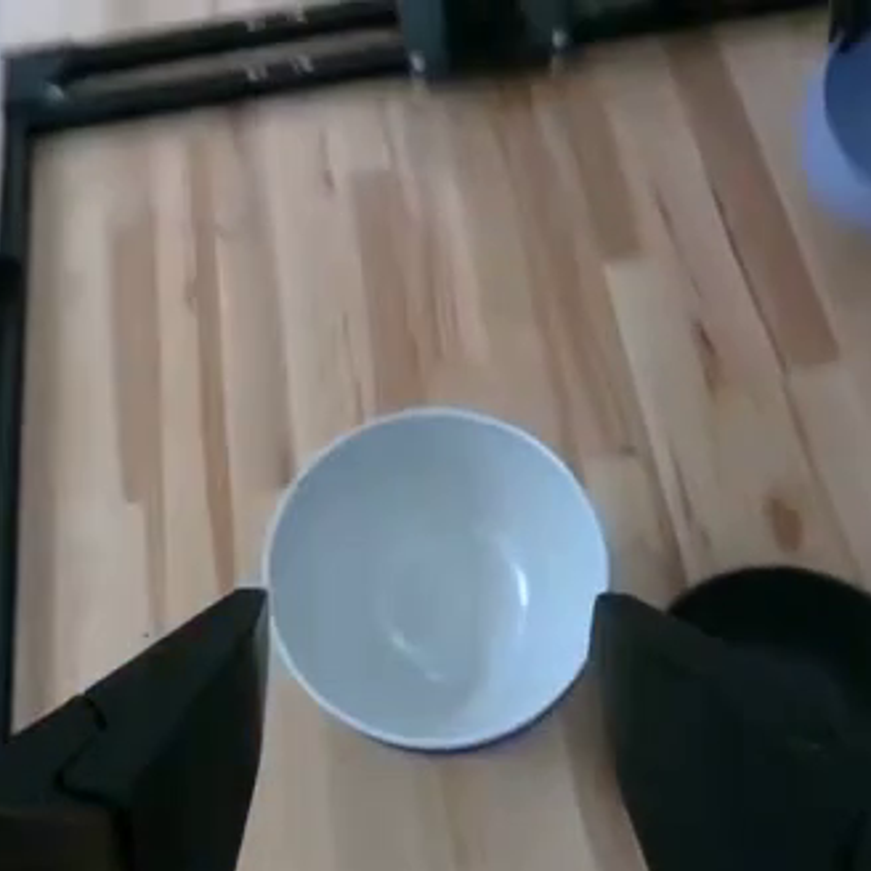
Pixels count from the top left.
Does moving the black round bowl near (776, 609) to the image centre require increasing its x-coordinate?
no

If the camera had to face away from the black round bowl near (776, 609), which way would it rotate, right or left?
left

